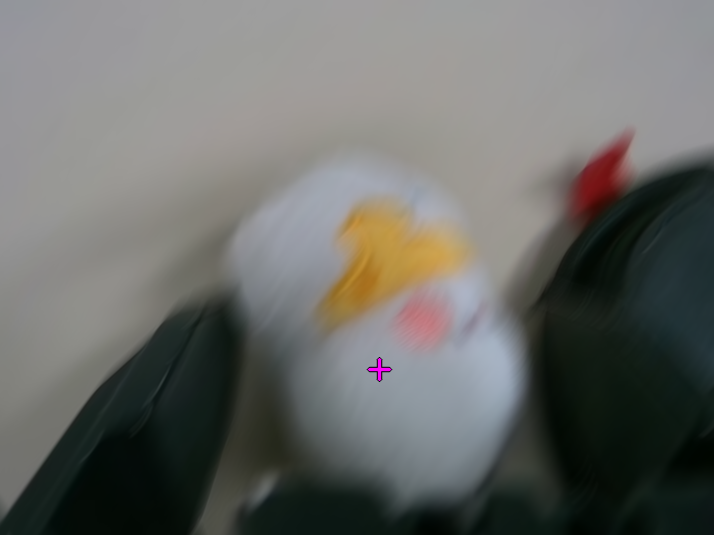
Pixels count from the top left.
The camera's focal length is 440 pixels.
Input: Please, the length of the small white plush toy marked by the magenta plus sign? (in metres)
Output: 0.068
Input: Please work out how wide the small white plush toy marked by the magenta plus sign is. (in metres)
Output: 0.044
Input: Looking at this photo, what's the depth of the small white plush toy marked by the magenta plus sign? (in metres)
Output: 0.072
